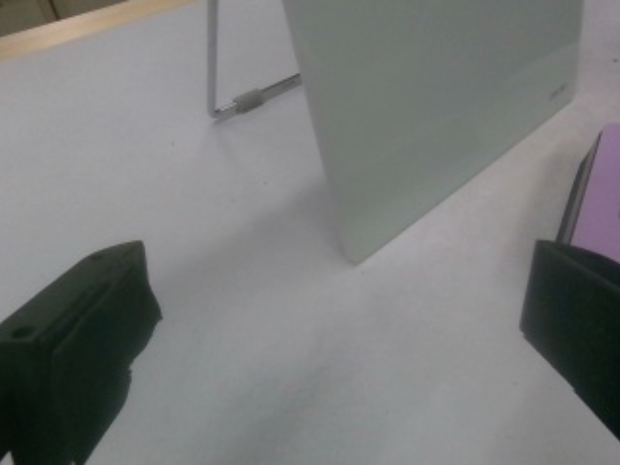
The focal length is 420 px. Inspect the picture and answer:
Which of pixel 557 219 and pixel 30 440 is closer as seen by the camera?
pixel 30 440

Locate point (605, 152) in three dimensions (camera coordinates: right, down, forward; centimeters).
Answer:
(14.5, -4.0, 21.1)

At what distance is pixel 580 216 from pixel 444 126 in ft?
0.233

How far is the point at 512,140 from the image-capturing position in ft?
0.828

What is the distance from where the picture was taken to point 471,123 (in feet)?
0.723

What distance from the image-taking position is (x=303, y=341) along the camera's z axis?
6.76 inches

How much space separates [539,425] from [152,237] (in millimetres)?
182

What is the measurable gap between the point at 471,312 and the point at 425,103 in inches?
3.74

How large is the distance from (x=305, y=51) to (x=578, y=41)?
0.723 feet

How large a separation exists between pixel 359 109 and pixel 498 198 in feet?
0.345

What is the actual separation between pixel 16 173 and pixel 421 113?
225 millimetres

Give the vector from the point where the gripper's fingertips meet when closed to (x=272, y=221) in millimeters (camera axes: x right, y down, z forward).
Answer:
(-25, -12, 101)

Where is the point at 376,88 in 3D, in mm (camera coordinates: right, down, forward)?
(27, -58, 170)

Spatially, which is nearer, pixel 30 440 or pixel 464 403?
pixel 30 440

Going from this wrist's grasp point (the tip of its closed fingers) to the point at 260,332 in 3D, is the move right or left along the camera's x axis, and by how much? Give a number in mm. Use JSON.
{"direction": "left", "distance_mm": 27}

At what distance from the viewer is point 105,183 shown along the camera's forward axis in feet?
0.753

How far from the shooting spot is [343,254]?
0.201 metres

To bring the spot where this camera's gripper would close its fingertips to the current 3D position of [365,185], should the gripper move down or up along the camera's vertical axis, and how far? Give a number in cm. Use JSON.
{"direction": "up", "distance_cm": 2.7}

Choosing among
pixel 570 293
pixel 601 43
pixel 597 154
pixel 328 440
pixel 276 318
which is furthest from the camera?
pixel 601 43

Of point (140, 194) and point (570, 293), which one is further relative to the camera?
point (140, 194)

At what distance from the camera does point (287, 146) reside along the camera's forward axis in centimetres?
25.2

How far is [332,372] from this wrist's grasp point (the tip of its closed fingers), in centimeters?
7.1

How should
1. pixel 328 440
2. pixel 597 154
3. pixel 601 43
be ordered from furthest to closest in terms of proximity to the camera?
pixel 601 43 > pixel 597 154 > pixel 328 440

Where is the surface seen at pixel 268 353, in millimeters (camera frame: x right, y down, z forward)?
(-17, 49, 168)

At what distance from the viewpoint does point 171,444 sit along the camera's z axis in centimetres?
14.6

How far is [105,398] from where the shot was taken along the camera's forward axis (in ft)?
0.230

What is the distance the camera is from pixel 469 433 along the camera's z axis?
5.96 inches
